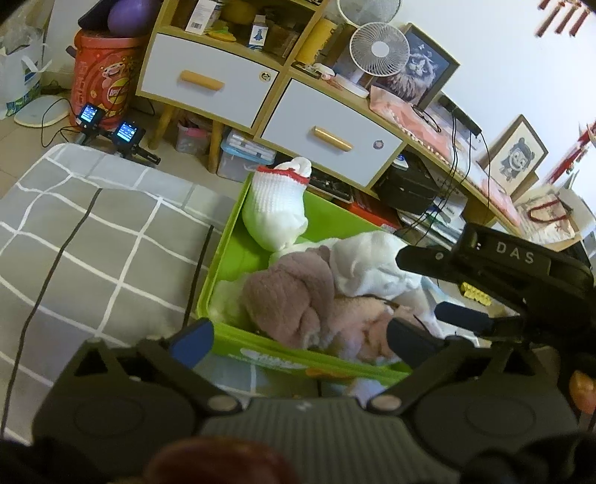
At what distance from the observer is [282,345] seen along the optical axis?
0.19m

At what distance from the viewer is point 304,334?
0.17m

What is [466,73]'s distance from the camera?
0.75 meters

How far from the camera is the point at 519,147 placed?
0.93 meters

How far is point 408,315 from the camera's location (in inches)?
9.42

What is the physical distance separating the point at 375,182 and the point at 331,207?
0.56 m

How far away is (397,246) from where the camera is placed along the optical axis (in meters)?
0.24

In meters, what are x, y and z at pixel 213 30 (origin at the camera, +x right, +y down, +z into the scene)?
(-0.242, -0.604, 0.530)

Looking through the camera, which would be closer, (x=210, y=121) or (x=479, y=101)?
(x=210, y=121)

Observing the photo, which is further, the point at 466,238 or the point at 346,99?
the point at 346,99

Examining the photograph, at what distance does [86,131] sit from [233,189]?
529 millimetres

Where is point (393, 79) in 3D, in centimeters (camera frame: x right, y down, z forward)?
(32.3, -63.6, 81.2)

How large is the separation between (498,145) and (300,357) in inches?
50.58

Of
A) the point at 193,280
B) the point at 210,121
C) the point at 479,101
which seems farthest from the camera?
the point at 479,101

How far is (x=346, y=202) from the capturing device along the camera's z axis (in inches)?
35.16

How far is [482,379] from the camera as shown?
0.06 metres

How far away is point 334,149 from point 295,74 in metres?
0.25

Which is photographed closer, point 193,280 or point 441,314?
point 441,314

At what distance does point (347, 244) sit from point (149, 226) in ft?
0.67

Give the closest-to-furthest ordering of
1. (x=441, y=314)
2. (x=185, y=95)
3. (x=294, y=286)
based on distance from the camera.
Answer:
(x=294, y=286)
(x=441, y=314)
(x=185, y=95)

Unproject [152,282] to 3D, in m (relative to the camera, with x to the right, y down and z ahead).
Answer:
(-0.140, 0.024, 0.231)

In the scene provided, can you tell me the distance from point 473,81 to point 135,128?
1173 millimetres

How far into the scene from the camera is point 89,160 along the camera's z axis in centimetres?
26.6
